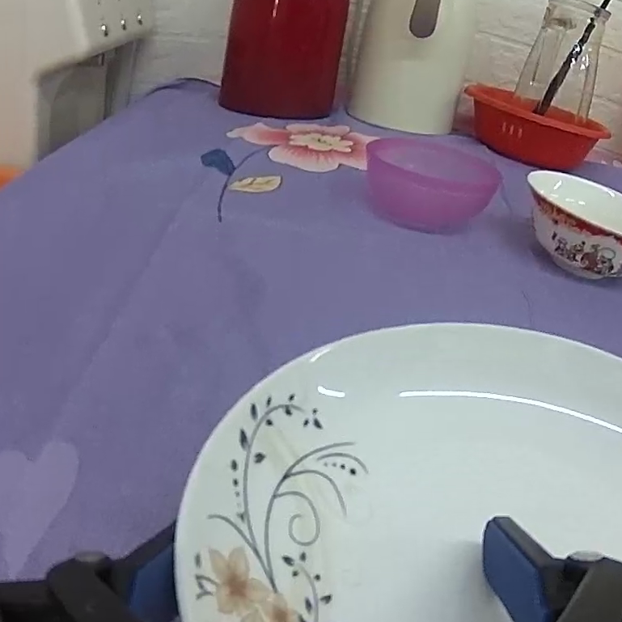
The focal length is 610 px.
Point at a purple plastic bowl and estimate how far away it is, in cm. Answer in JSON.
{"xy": [432, 182], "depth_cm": 37.6}
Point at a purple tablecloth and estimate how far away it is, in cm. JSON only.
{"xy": [48, 346], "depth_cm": 23.7}
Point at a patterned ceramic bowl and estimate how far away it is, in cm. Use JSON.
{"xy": [594, 234], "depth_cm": 36.2}
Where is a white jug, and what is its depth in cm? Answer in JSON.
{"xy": [420, 27], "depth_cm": 54.3}
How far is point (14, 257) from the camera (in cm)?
28.5
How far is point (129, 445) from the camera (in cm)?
20.6
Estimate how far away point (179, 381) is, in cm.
23.8
